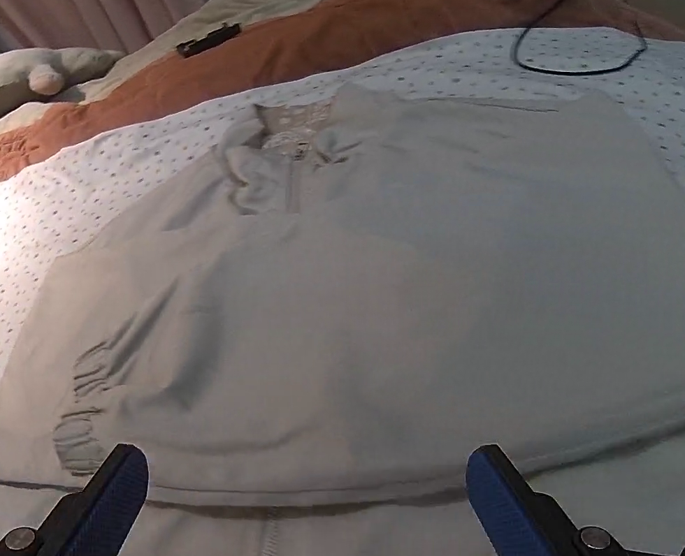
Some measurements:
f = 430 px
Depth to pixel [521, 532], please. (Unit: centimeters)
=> approx. 7.9 centimeters
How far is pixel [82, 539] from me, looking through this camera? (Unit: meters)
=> approx. 0.066 meters
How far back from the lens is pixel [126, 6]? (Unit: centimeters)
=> approx. 106.0 centimeters
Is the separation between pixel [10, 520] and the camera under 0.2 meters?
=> no
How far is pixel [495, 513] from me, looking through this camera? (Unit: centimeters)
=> approx. 9.3 centimeters
